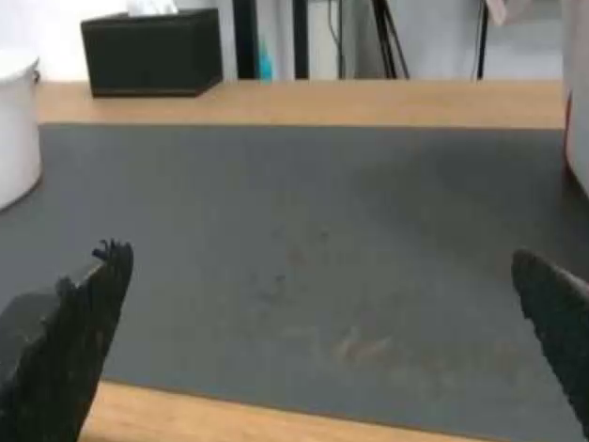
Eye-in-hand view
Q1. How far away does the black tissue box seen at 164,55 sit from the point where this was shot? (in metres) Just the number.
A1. 0.742

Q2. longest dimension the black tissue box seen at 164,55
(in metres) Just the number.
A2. 0.225

